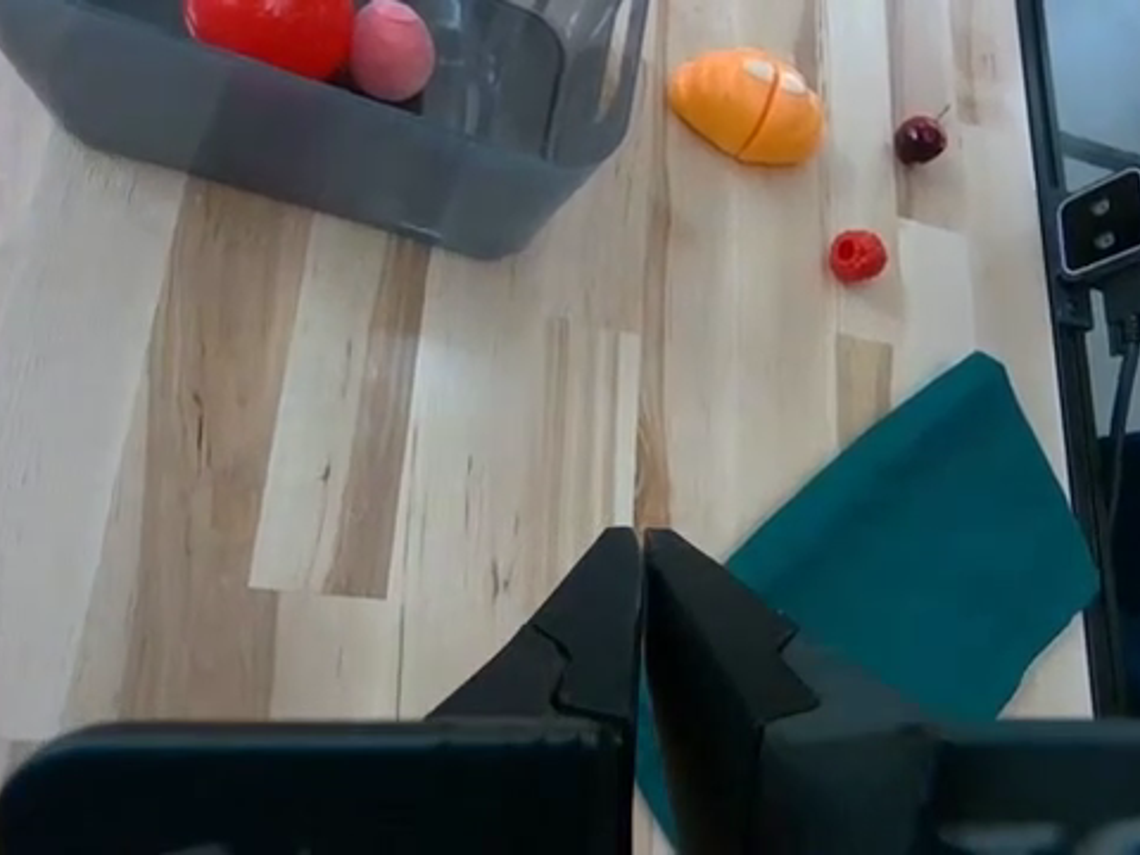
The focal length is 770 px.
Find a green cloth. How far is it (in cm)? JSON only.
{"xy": [922, 566], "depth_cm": 32.5}
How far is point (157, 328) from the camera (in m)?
0.257
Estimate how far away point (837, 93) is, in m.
0.386
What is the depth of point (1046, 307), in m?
0.399
